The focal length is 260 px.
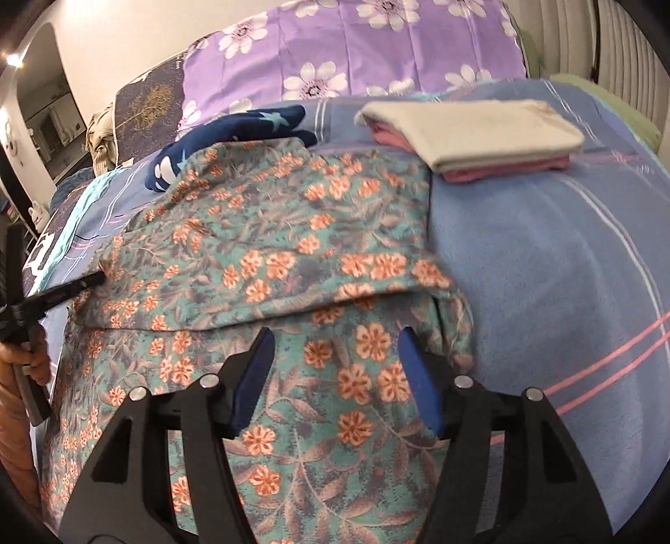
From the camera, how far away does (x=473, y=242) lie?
0.154 metres

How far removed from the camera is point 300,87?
0.747 metres

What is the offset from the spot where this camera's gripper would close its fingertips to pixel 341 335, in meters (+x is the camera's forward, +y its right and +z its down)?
(0.009, 0.002, 0.002)

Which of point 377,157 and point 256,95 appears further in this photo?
point 256,95

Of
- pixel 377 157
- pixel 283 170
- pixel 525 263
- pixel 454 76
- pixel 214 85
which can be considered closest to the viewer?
pixel 525 263

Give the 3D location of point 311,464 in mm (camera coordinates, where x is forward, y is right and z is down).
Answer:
(97, -12, 97)

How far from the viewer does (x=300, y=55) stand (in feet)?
2.289

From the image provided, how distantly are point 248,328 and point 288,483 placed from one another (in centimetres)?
9.7

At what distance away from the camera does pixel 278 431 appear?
4.35 inches

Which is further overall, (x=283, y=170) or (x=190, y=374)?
(x=283, y=170)

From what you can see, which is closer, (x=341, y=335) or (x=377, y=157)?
(x=341, y=335)

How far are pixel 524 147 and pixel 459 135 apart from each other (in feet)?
0.225

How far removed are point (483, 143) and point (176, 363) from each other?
29.7cm

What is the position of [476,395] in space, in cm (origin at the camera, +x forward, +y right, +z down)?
(6.6, 4.5, 4.1)

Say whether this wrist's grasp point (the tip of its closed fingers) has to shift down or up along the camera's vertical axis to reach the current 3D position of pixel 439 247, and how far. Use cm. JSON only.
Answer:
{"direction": "up", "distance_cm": 4.8}

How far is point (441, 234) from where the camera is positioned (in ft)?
0.537

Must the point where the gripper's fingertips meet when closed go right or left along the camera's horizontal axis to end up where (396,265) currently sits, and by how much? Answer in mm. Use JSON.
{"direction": "right", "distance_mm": 35}

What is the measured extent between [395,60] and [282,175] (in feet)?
2.567

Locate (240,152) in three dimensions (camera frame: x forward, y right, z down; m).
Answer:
(0.300, -0.125, -0.149)

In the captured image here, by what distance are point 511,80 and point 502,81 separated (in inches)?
1.15

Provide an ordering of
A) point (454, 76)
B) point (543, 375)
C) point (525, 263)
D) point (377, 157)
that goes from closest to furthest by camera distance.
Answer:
point (543, 375) → point (525, 263) → point (377, 157) → point (454, 76)

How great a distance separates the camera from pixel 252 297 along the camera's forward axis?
163 millimetres

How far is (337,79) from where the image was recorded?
0.723m

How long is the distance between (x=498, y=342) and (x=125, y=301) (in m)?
0.309

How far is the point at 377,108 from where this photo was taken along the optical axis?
27.4 centimetres

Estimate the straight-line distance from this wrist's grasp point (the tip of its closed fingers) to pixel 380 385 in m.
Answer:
0.034

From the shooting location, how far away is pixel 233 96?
0.773 meters
